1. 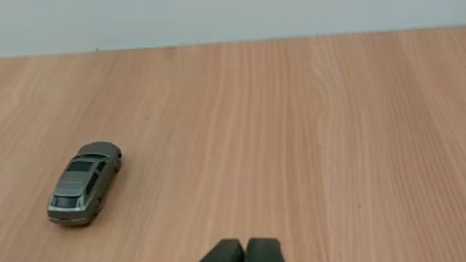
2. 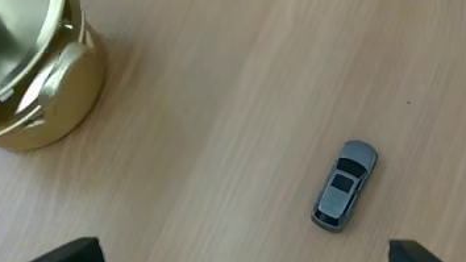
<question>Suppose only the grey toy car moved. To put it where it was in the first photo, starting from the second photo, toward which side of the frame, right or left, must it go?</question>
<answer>left</answer>
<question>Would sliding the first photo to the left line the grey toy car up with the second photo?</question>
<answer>no</answer>
